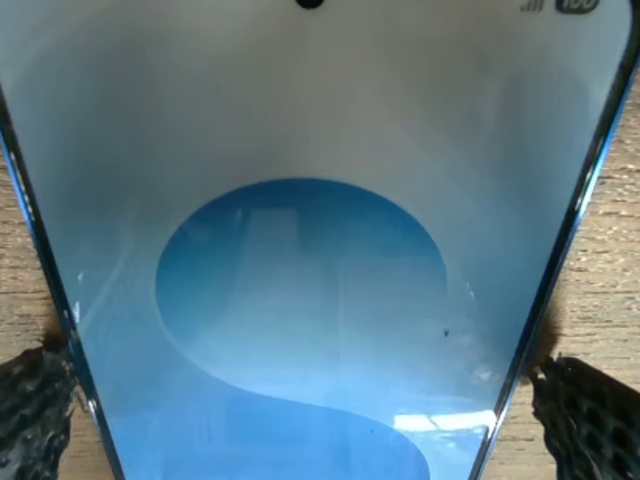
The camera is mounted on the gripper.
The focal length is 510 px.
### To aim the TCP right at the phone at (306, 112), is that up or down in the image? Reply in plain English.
To aim directly at the phone, the end effector must shift, in its own camera frame, up.

